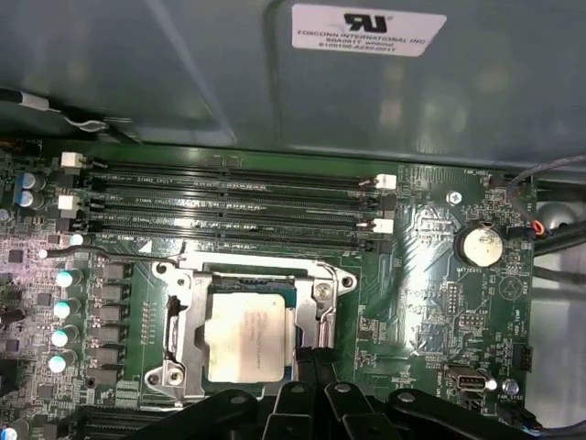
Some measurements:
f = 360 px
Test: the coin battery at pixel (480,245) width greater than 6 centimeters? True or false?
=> False
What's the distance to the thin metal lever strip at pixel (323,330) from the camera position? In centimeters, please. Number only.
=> 17.8
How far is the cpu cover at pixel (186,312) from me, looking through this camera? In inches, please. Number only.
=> 6.9
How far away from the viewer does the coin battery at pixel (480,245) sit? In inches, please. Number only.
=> 7.1
